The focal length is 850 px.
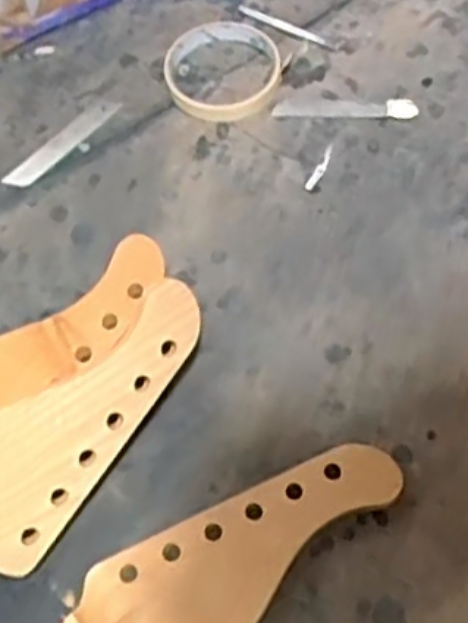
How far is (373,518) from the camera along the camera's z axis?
47.2 centimetres

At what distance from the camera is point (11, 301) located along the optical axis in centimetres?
53.9

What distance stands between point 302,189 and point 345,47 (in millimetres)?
125

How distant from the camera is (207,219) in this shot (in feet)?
1.834

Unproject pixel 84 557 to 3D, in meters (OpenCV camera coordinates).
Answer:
(-0.081, 0.134, 0.472)

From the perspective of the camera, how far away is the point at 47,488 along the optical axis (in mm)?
458

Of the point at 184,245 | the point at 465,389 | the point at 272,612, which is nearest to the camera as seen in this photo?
the point at 272,612

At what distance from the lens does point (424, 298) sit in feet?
1.749

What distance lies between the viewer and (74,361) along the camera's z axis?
0.491 m

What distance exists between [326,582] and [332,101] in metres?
0.323

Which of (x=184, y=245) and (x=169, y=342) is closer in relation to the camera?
(x=169, y=342)

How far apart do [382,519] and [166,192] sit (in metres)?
0.252

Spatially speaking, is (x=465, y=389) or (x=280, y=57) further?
(x=280, y=57)

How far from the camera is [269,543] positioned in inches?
18.14

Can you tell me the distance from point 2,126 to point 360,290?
27.6 cm

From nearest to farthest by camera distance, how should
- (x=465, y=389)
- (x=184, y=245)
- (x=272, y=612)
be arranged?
(x=272, y=612) → (x=465, y=389) → (x=184, y=245)

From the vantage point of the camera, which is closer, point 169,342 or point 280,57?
point 169,342

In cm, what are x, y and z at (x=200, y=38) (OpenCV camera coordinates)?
(-2.5, -20.0, 61.5)

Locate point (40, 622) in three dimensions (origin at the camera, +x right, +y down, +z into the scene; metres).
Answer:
(-0.100, 0.161, 0.455)

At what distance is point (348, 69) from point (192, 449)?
295mm

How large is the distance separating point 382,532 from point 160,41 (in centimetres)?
38.3

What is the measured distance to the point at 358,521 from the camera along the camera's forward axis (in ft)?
1.545

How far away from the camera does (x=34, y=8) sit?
0.607 meters
